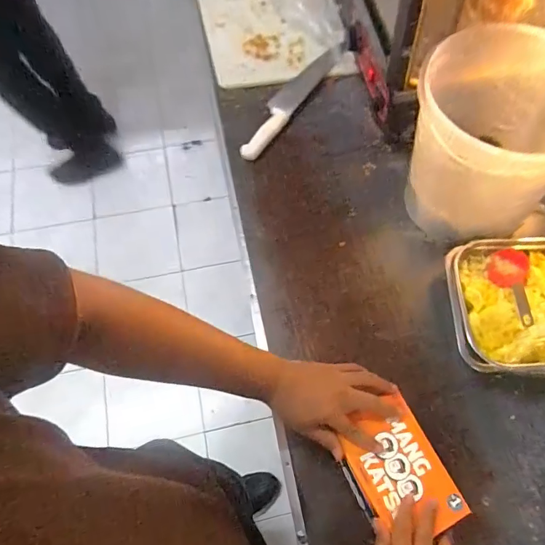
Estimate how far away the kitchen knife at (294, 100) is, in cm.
81.3
